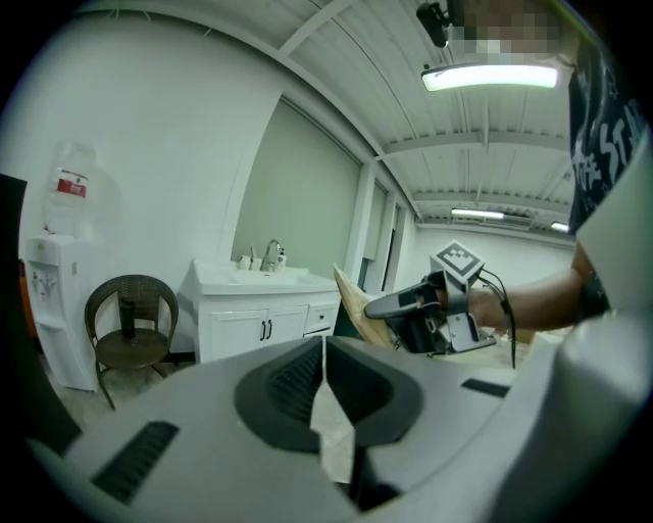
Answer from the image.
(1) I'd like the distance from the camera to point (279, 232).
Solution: approx. 54.4 inches
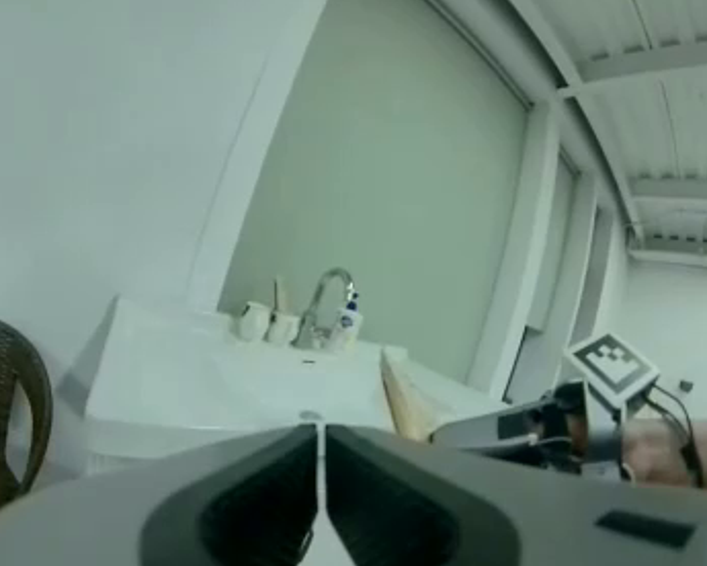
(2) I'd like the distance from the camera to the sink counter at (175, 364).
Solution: approx. 18.4 inches
